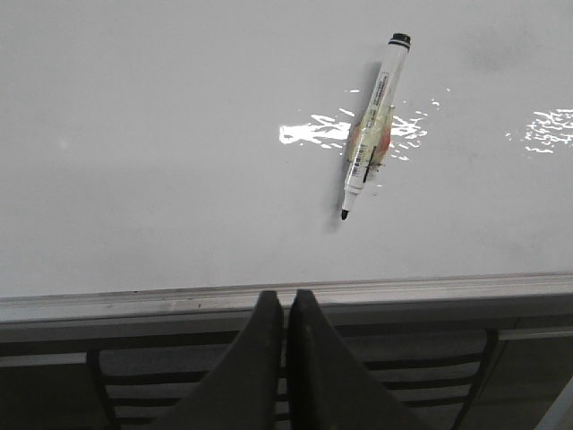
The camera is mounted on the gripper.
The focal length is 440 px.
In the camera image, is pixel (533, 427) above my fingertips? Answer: No.
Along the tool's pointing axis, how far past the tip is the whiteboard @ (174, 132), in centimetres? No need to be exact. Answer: 23 centimetres.
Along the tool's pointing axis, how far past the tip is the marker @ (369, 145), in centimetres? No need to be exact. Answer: 21 centimetres.
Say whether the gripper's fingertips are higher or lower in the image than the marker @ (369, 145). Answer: Lower.
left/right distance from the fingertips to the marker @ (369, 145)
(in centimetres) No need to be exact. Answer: Right by 6 centimetres.
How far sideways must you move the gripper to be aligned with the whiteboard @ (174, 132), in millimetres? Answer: Left by 80 millimetres.
